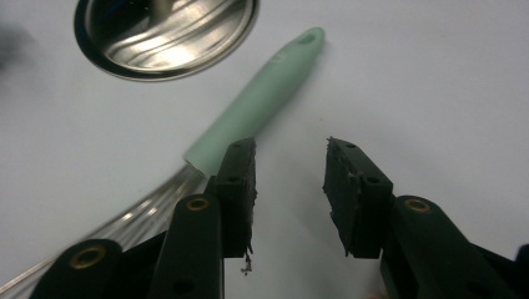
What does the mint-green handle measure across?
24 mm
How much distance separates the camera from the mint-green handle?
170 mm
